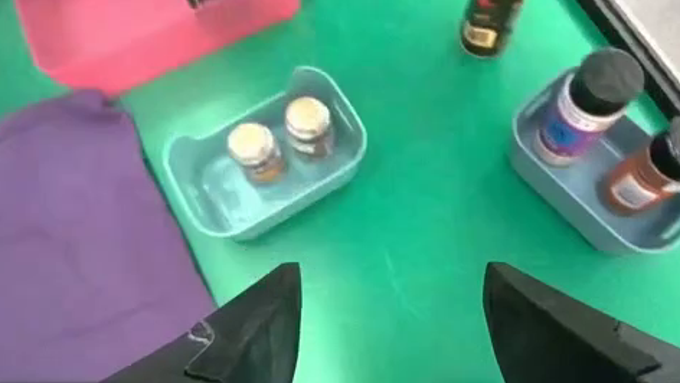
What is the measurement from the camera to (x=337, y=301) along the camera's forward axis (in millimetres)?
399

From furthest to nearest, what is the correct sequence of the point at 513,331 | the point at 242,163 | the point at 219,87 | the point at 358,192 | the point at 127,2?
the point at 127,2, the point at 219,87, the point at 358,192, the point at 242,163, the point at 513,331

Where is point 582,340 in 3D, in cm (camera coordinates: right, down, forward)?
(3.8, 2.3, 7.0)

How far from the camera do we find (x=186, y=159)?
414 millimetres

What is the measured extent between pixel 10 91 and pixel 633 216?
61.7 cm

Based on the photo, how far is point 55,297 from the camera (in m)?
0.41

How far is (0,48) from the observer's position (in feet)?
1.70

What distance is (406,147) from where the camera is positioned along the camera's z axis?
442mm

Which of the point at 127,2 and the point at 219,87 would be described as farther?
the point at 127,2

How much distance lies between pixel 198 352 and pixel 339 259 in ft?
1.15

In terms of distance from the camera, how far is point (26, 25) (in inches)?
17.33

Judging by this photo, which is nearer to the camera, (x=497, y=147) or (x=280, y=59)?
(x=497, y=147)

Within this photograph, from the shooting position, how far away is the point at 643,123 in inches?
16.95

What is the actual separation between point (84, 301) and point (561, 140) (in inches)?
16.97

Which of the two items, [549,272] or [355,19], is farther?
[355,19]

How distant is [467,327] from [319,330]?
0.410 ft

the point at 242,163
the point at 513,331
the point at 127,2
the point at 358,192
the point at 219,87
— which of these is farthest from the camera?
the point at 127,2

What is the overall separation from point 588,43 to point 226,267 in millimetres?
414

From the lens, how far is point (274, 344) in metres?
0.08

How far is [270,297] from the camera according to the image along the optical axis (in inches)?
3.34

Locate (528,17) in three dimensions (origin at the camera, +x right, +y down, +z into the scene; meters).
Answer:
(0.194, -0.179, 0.478)

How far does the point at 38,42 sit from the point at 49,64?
2.4 cm

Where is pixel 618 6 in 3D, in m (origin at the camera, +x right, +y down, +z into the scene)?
(0.279, -0.185, 0.459)
